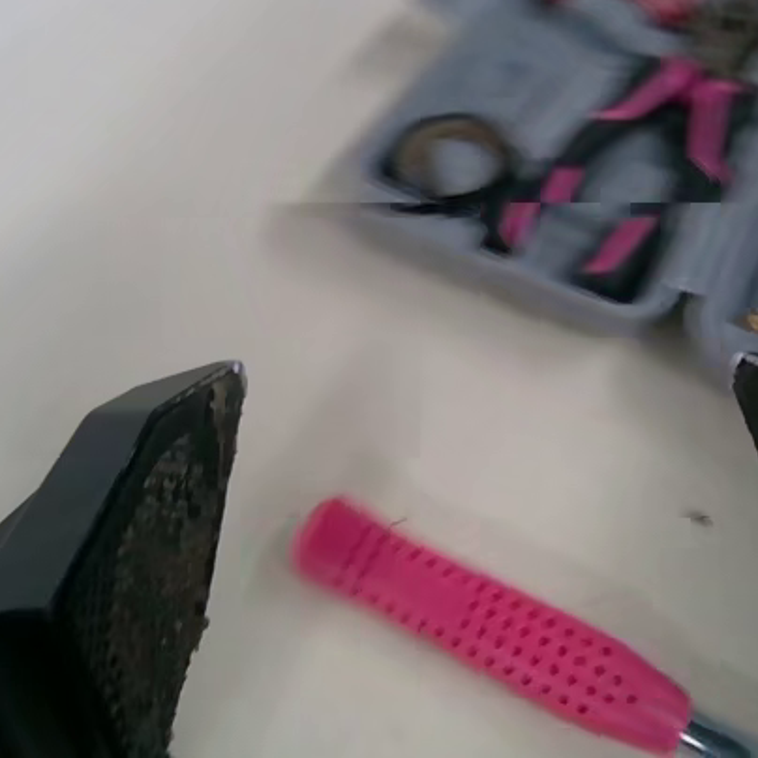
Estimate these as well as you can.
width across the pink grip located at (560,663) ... 0.02 meters
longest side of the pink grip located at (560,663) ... 0.10 meters
